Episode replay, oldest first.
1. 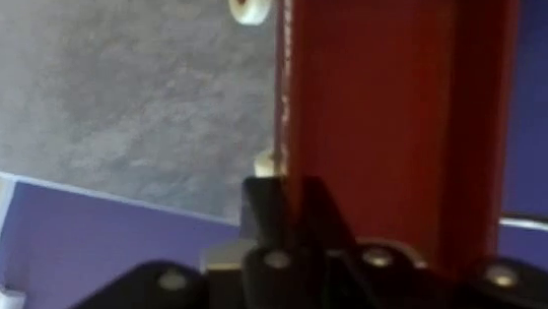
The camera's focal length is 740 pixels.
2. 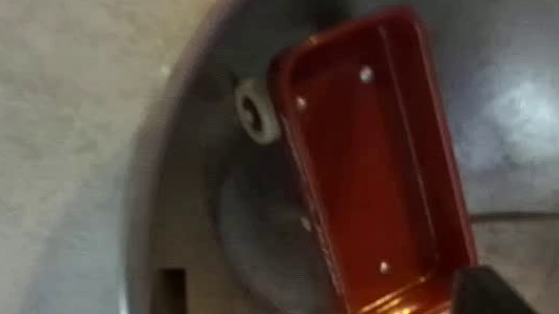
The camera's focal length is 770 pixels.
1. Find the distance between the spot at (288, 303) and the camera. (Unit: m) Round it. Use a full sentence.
The estimated depth of the spot at (288, 303) from the camera is 0.27 m.
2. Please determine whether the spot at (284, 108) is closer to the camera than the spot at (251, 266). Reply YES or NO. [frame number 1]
NO
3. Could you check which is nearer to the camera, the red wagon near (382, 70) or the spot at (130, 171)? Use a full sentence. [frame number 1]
In the depth comparison of the red wagon near (382, 70) and the spot at (130, 171), the closer one is the red wagon near (382, 70).
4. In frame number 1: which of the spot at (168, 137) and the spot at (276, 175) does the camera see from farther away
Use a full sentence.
Between the spot at (168, 137) and the spot at (276, 175), the greater distance from the camera belongs to the spot at (168, 137).
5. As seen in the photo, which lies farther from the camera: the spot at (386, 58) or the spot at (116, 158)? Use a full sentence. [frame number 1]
Between the spot at (386, 58) and the spot at (116, 158), the more distant from the lens is the spot at (116, 158).
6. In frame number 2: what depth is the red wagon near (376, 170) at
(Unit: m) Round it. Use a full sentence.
The red wagon near (376, 170) has a depth from the camera of 0.25 m.
